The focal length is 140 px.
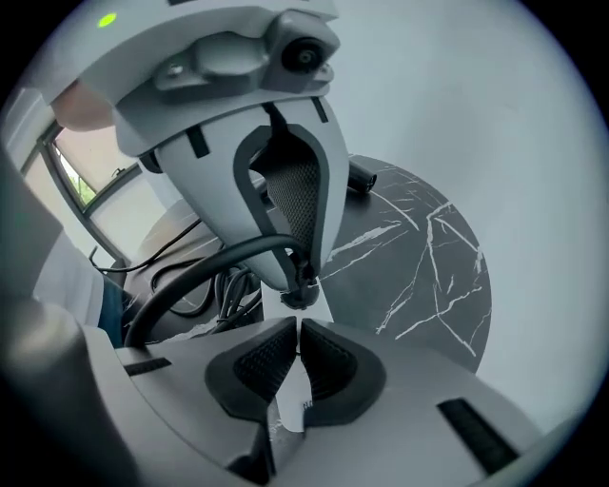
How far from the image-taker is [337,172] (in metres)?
0.10

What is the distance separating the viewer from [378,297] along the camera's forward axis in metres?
0.14

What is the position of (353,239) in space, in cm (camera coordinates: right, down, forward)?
(7.1, -1.0, 19.7)

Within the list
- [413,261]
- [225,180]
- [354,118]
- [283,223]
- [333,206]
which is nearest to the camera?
[225,180]

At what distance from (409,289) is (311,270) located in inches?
4.87

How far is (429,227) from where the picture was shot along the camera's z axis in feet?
0.66

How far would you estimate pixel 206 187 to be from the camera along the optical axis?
6.1cm

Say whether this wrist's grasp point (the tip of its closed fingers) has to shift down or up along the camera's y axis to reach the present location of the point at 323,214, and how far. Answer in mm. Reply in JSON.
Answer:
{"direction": "up", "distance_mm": 75}

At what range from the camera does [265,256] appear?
87 mm

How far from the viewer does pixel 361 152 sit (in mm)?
487

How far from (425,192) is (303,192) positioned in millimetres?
359

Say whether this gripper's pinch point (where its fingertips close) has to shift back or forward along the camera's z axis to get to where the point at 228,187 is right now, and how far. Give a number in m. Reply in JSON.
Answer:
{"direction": "back", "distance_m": 0.040}

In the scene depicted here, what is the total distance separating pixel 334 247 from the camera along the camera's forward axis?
190mm

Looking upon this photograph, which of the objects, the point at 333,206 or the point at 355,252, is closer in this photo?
the point at 333,206

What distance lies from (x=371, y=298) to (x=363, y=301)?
0.01m

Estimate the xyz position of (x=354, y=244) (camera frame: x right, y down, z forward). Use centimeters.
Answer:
(7.0, -0.1, 19.0)

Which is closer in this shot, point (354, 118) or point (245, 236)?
point (245, 236)

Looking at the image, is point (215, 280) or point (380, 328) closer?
point (380, 328)

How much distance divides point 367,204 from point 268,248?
0.23 meters

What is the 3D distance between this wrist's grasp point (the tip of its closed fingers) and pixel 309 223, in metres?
0.07

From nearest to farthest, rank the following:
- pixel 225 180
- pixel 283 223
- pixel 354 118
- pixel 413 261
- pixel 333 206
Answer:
pixel 225 180 → pixel 333 206 → pixel 413 261 → pixel 283 223 → pixel 354 118

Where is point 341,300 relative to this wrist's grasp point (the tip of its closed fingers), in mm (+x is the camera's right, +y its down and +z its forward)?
(47, 4, 36)

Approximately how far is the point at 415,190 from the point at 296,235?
0.35 meters

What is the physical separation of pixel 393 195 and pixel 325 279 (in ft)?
0.81

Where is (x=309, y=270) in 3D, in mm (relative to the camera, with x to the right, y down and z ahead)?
(5, 19, 110)

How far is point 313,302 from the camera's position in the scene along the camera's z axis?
0.11 meters

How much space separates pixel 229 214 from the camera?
0.230ft
